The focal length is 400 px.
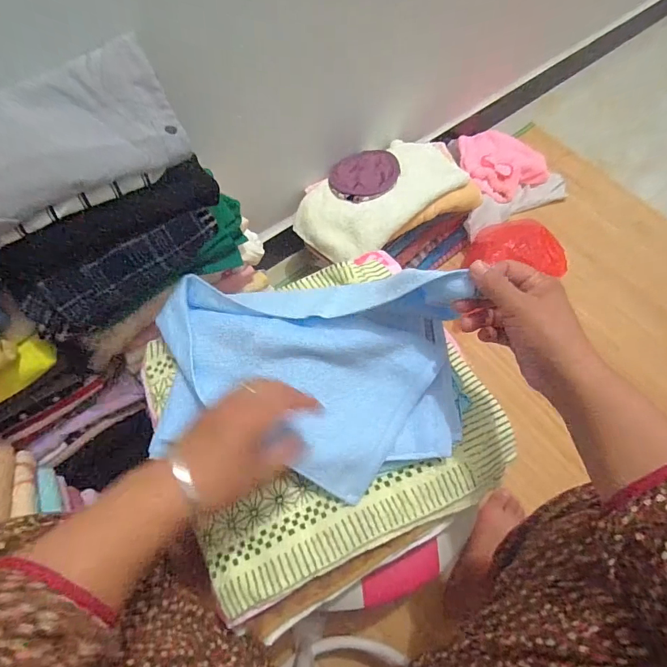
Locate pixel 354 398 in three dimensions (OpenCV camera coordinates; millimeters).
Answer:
(22, 70, 428)

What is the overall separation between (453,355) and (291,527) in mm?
277

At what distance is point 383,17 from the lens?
2.747ft

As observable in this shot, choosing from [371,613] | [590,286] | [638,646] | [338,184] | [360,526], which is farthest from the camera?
[590,286]

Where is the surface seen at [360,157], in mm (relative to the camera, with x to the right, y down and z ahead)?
(55, -358, 809)

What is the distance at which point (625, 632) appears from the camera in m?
0.278

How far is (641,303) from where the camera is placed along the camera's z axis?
3.426 feet

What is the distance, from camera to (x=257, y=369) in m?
0.430

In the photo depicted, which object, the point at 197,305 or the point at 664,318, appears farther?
the point at 664,318

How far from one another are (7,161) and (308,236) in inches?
19.25

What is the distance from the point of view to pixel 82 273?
1.453 ft

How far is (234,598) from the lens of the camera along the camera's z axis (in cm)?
38.3

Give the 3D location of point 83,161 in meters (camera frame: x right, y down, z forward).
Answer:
(-0.247, -0.170, 0.392)

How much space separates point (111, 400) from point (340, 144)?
2.332 feet

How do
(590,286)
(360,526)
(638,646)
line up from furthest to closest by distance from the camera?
(590,286)
(360,526)
(638,646)

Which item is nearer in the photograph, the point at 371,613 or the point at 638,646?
the point at 638,646

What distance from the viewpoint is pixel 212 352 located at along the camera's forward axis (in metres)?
0.443

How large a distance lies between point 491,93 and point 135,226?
1.002 metres

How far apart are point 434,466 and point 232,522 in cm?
22.1

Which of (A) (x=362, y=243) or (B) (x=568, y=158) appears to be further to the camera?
(B) (x=568, y=158)

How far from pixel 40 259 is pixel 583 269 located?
4.030 feet

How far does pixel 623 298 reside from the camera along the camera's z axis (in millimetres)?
1068

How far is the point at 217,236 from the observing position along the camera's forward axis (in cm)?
53.2
